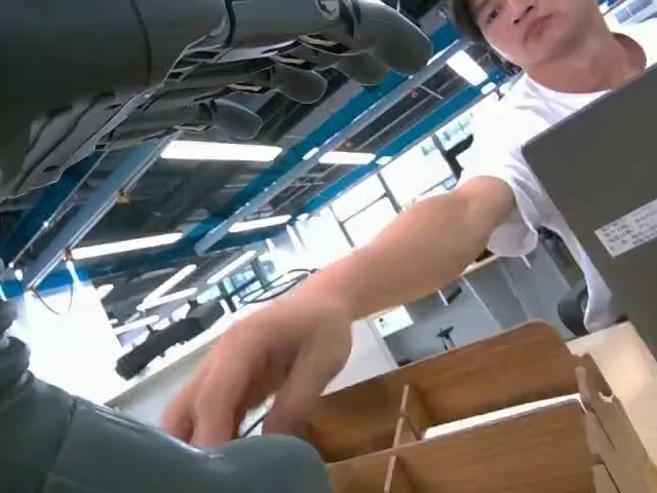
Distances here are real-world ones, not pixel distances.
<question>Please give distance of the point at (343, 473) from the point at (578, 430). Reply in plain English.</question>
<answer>It comes to 5.4 inches.</answer>
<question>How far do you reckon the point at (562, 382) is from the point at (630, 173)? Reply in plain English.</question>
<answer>Best guess: 7.5 inches.</answer>
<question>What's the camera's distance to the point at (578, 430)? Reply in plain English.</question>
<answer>Approximately 8.1 inches.</answer>
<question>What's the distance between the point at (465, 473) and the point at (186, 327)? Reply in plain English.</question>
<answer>22.8 inches</answer>
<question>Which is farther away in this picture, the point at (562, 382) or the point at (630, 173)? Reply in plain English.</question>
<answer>Looks like the point at (630, 173).</answer>
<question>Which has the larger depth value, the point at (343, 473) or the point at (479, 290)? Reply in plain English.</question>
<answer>The point at (479, 290) is the farther one.</answer>
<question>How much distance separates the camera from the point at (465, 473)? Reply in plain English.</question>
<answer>It's roughly 9.3 inches from the lens.</answer>
